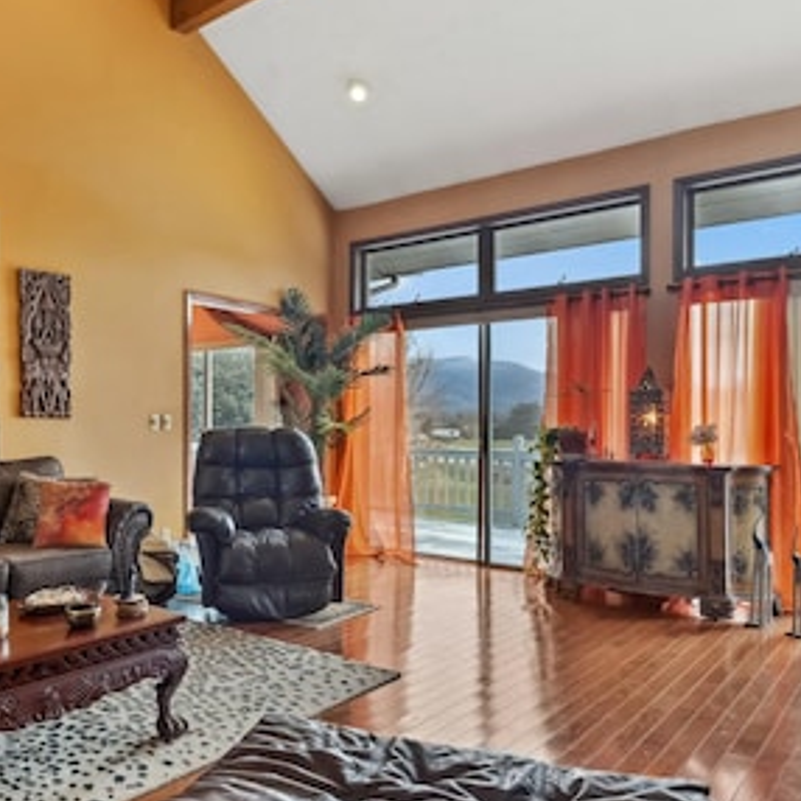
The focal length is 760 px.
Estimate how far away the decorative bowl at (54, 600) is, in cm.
280.7
